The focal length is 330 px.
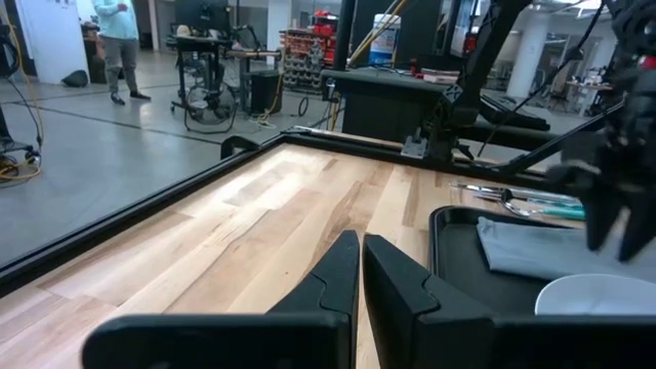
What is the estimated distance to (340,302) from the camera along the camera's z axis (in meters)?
0.062

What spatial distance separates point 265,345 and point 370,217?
0.465 meters

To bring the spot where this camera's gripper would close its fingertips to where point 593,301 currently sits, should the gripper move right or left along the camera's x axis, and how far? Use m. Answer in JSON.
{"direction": "right", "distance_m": 0.251}

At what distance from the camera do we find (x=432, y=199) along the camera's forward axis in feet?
1.896

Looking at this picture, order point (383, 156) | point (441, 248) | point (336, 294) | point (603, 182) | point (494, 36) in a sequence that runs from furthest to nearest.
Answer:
point (383, 156) → point (494, 36) → point (441, 248) → point (603, 182) → point (336, 294)

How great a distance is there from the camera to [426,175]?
0.679m

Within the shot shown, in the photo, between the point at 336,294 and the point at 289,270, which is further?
the point at 289,270

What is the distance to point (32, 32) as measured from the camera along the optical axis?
162.02 inches

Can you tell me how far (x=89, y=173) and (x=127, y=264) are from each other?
2684 mm

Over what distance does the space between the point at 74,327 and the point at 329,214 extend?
0.316 metres

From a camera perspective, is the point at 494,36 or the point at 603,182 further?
the point at 494,36

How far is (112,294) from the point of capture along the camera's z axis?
11.77 inches

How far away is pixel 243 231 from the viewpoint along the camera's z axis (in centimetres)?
42.8

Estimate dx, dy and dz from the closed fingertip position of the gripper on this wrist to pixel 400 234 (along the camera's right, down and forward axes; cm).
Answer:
(8.7, 4.6, 35.4)

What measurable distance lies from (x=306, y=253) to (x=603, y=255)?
1.307ft

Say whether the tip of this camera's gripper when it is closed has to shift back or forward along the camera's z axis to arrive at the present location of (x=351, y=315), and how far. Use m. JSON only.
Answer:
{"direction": "back", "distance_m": 0.051}

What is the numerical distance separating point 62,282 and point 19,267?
41 mm

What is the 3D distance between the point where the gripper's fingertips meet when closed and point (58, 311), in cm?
29.6

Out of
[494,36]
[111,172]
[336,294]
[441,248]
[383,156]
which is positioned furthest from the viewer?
[111,172]

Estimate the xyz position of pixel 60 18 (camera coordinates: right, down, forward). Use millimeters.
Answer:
(-3424, -2144, 4167)

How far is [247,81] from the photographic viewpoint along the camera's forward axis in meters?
3.928

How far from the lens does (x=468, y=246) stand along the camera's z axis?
0.455 m

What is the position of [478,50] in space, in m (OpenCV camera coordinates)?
(0.268, -0.250, 0.600)

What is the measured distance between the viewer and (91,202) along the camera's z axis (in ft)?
6.971

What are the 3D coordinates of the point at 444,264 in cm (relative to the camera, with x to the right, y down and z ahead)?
(14.1, 9.6, 41.0)

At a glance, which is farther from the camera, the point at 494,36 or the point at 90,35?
the point at 90,35

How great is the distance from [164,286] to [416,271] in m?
0.315
